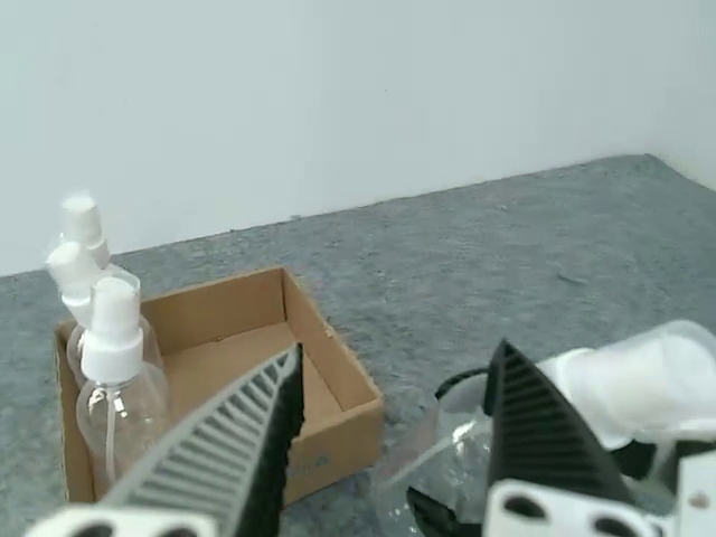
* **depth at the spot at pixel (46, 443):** 36 centimetres
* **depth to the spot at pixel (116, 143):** 49 centimetres
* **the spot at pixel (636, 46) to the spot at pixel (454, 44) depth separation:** 9 centimetres
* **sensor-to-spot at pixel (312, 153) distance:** 57 centimetres
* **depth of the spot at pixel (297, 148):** 55 centimetres
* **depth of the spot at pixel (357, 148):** 58 centimetres
